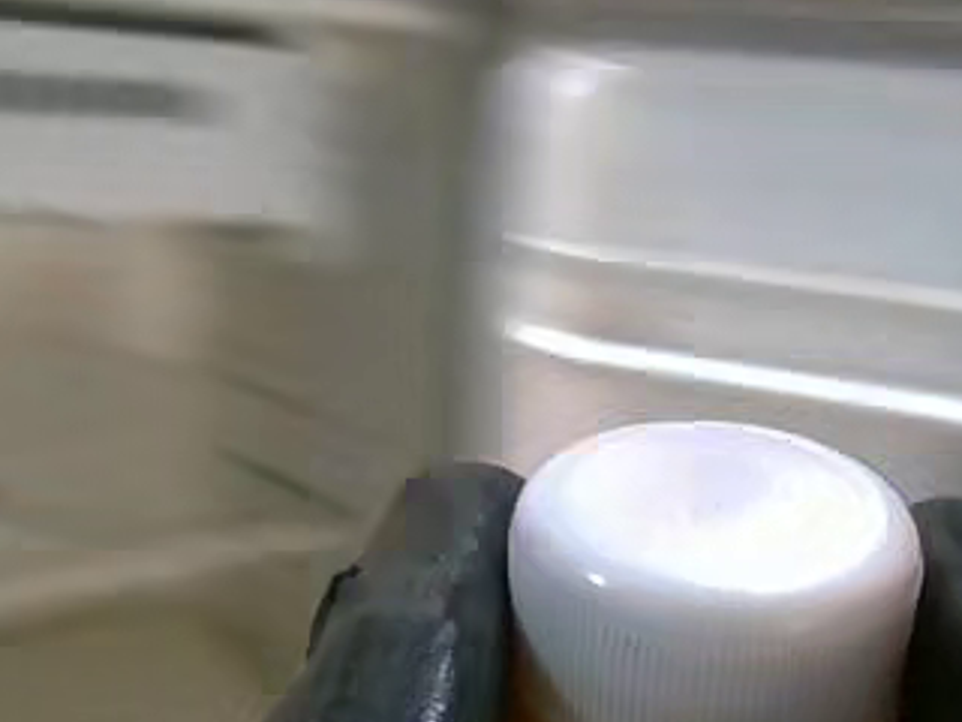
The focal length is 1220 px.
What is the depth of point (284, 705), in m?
0.069
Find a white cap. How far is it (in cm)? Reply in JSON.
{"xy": [713, 576], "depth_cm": 7.7}
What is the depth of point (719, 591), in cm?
7.6
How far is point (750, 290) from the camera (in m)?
0.563
